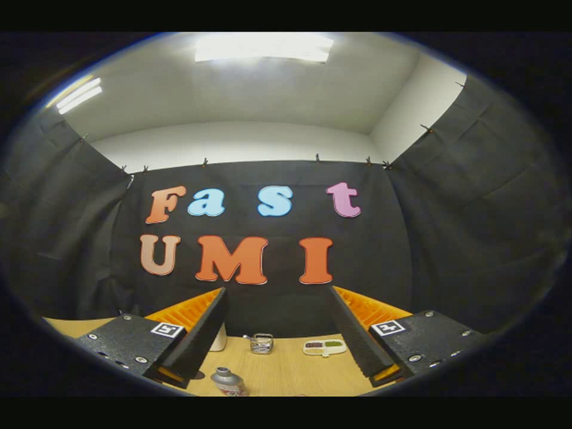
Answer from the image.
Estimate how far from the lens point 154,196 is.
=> 111.0 centimetres
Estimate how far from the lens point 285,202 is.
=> 112.8 centimetres
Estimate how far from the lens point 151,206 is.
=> 108.1 centimetres
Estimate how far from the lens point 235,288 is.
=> 88.7 centimetres
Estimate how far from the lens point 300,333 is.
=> 80.1 centimetres
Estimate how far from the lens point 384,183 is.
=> 125.2 centimetres
